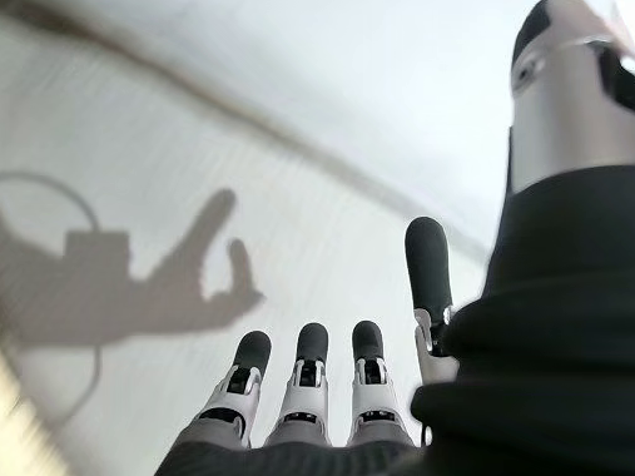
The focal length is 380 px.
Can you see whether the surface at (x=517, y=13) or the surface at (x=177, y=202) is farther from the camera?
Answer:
The surface at (x=517, y=13).
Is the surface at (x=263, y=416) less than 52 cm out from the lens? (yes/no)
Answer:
Yes.
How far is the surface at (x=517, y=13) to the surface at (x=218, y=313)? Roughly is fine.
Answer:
About 41 cm.
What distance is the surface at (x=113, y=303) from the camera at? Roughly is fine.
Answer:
About 33 cm.
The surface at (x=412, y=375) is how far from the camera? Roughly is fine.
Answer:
About 31 cm.
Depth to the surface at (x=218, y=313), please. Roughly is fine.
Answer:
About 33 cm.
